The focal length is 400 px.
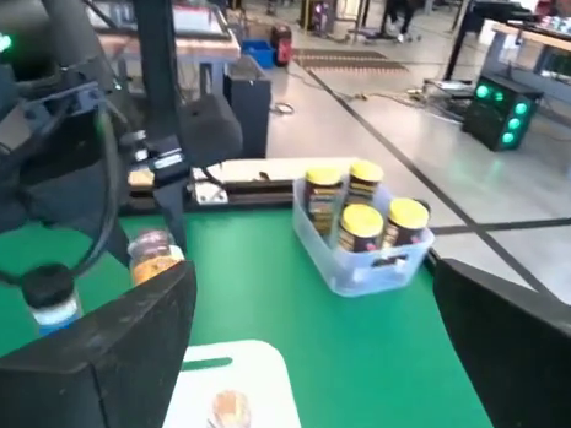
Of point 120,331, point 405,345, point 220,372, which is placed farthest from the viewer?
point 405,345

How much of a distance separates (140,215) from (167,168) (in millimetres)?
387

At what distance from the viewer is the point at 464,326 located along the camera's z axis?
0.093 metres

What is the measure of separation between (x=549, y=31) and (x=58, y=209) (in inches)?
140.82

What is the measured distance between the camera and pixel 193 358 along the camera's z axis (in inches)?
15.04

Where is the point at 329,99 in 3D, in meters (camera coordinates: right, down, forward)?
(0.418, -1.093, 3.815)

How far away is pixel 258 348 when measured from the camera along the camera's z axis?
1.261ft

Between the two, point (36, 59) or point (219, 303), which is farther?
point (219, 303)

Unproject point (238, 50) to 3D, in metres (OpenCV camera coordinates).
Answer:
(-0.209, -0.726, 1.755)

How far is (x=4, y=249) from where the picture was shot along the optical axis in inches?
21.59

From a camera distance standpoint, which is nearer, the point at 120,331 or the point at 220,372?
the point at 120,331

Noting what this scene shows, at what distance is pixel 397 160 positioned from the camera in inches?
112.19

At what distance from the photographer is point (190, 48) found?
5.578 feet

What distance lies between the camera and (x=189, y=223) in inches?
25.13

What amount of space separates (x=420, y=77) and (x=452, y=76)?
542mm

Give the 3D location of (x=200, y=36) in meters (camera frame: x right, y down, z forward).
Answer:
(-0.399, -0.835, 1.843)

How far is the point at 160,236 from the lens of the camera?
316 mm

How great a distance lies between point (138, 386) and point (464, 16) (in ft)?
13.757

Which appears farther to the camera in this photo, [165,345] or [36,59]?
[36,59]

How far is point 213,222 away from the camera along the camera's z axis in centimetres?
64.7

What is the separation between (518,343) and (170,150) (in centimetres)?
25.6

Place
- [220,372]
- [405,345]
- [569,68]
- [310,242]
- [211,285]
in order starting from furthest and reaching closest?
[569,68]
[310,242]
[211,285]
[405,345]
[220,372]

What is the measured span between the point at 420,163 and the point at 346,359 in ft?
8.554
